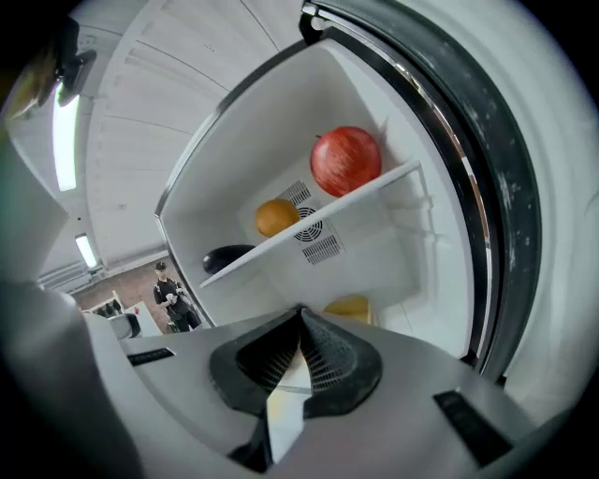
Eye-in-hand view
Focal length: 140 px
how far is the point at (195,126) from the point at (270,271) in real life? The distance is about 210.2 centimeters.
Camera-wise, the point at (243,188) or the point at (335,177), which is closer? Closer: the point at (335,177)
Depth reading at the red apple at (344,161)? About 11.6 centimeters from the camera.
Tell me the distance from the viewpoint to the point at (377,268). I'd say 29.8 centimeters.
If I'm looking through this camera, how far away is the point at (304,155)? It's 29.0 centimeters away.
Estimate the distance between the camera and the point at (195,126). 122.9 centimeters, roughly.
